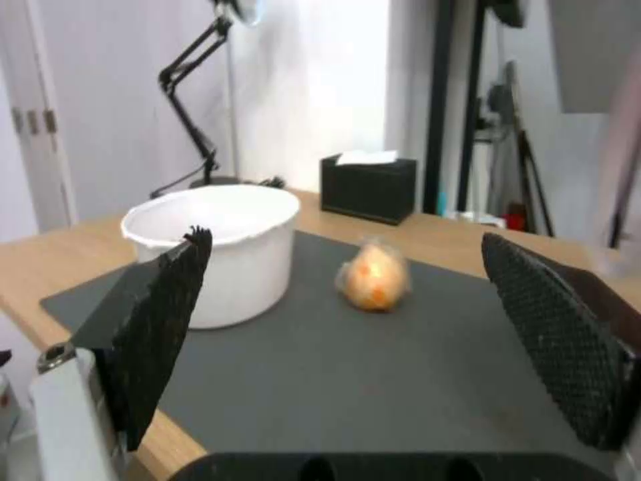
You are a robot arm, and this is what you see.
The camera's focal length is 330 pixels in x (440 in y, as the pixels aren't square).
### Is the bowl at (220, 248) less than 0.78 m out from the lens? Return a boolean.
true

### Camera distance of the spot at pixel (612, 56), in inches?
It's roughly 49.7 in from the lens.

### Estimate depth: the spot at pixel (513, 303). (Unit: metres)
It's about 0.108 m away.

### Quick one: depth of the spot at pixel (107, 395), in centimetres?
Roughly 7.5 cm from the viewpoint.

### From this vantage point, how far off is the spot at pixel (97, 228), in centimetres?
Roughly 72.0 cm from the viewpoint.

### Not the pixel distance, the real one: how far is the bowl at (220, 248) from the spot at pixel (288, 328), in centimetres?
approx 11.7 cm

